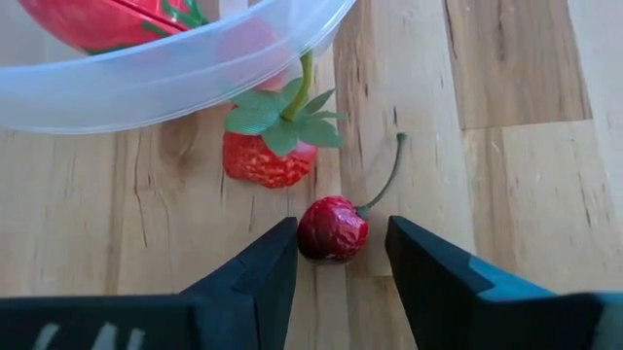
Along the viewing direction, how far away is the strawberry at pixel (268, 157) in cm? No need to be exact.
11
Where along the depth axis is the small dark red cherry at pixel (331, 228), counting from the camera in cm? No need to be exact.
10
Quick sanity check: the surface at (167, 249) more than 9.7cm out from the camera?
Yep.
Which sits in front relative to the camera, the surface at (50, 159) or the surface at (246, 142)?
surface at (246, 142)
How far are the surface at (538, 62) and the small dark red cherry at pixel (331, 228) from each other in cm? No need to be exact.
10
